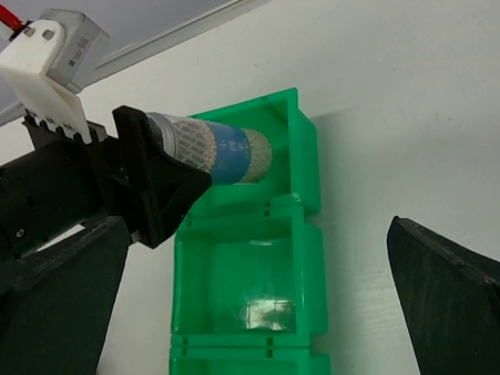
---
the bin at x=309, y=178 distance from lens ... 16.9 inches
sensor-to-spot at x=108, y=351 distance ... 21.9 inches
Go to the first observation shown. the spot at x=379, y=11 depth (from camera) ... 19.6 inches
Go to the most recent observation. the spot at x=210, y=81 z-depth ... 23.5 inches
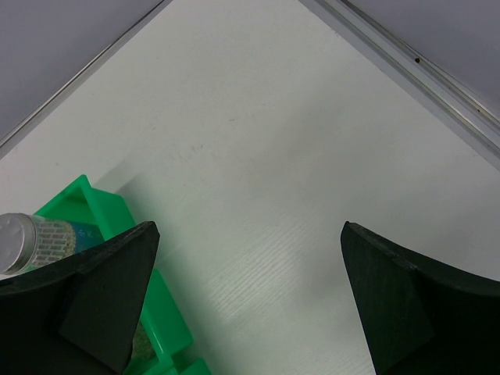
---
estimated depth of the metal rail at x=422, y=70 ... 15.6 inches
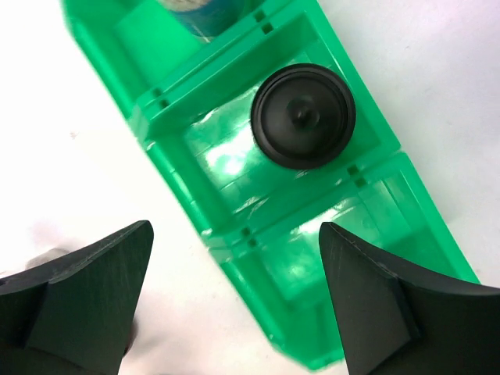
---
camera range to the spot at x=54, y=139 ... 12.8 inches
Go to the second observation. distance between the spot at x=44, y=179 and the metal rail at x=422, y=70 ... 22.8 inches
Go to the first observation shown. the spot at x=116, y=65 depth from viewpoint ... 28.4 inches
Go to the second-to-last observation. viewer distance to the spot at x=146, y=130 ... 17.9 inches
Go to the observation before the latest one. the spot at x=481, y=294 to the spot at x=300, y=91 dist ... 14.7 inches
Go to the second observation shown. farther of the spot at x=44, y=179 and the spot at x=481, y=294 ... the spot at x=44, y=179
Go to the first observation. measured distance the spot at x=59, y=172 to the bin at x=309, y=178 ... 9.4 inches
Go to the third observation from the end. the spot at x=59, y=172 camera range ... 10.4 inches
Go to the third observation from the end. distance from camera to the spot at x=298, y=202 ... 15.7 inches
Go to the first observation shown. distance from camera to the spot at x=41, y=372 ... 3.7 inches
